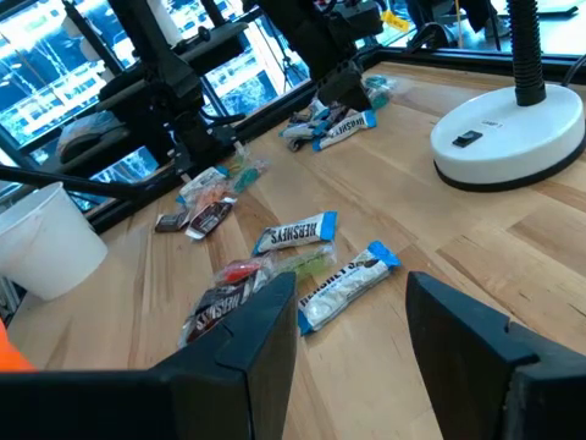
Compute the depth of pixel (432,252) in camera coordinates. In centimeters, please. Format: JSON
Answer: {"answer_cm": 29.5}
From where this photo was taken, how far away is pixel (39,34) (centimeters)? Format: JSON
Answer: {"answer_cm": 319.5}
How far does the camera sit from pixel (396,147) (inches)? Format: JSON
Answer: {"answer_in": 17.7}
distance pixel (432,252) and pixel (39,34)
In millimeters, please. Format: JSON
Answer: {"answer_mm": 3861}
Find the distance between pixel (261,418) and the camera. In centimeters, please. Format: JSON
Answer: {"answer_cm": 6.8}
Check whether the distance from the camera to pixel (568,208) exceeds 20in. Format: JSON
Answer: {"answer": false}
